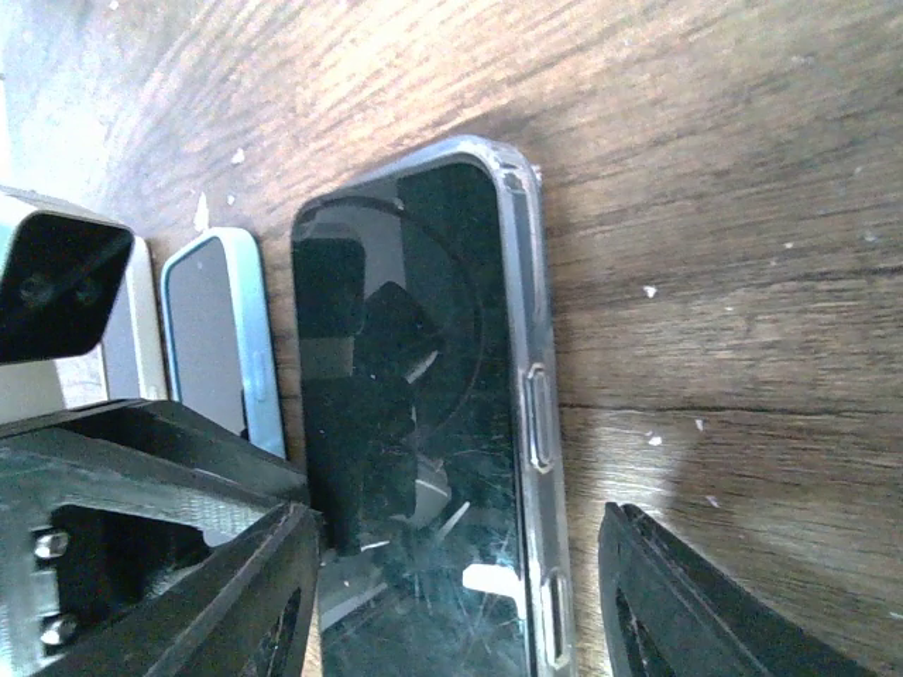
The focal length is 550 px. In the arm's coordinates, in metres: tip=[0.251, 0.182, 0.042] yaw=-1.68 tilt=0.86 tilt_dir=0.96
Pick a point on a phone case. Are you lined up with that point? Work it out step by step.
Phone case: pixel (243, 254)
Where the gripper would land if it went straight down: (510, 515)
Offset right in the picture ≈ -0.128 m
Offset up in the picture ≈ 0.057 m
Picture right, in the arm's axes = (cos(yaw), sin(yaw)) = (cos(-1.68), sin(-1.68)) = (-0.109, -0.994)
Picture up, in the arm's axes = (-sin(yaw), cos(yaw)) = (0.994, -0.109)
Move = offset right × picture right + offset up × picture up = -0.128 × (-0.109, -0.994) + 0.057 × (0.994, -0.109) = (0.071, 0.121) m
Target = tip + move = (0.251, 0.182) + (0.071, 0.121) = (0.322, 0.303) m
Distance to move = √(0.071² + 0.121²) = 0.140 m
Lined up (within 0.02 m)? 0.140 ≥ 0.02, so no
